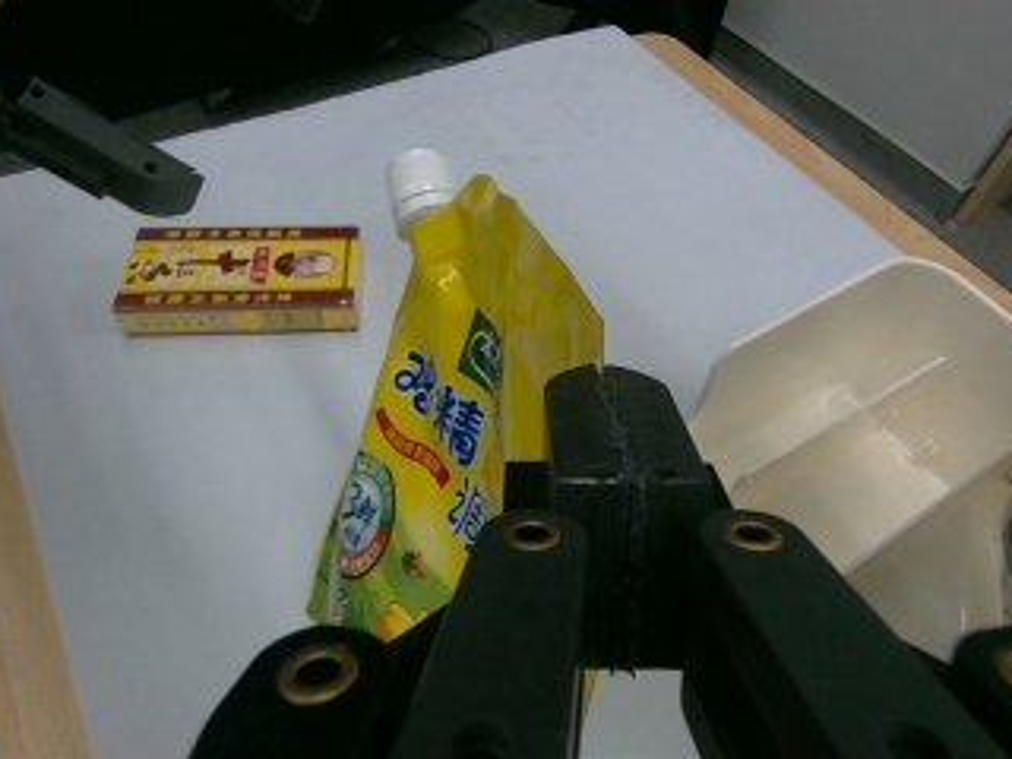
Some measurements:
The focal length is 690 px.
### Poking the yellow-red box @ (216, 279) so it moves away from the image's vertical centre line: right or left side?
right

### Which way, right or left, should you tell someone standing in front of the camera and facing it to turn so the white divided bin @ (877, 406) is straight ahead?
left

